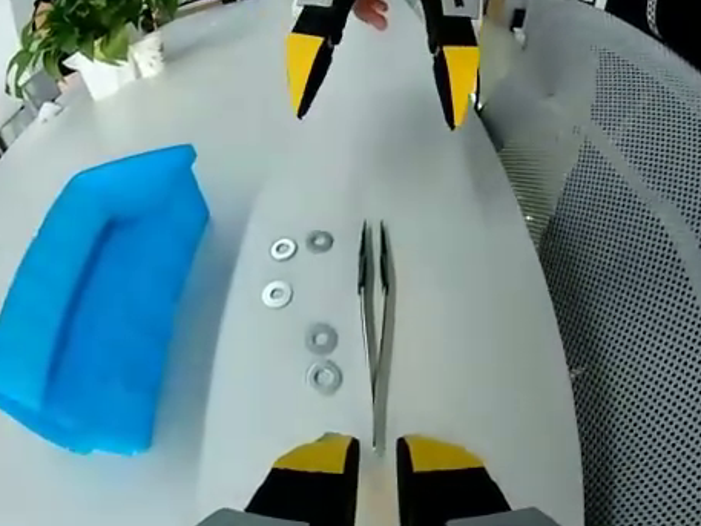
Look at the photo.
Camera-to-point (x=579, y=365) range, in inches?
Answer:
6.1 inches
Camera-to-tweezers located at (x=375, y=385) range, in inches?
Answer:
5.3 inches
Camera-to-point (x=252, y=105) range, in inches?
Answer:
11.7 inches
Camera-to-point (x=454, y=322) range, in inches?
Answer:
5.9 inches
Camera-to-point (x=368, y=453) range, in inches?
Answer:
4.6 inches
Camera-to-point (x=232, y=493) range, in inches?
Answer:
4.2 inches
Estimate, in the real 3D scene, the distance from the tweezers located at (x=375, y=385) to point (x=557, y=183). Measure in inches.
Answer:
8.4 inches
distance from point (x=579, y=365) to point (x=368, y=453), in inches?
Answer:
5.5 inches
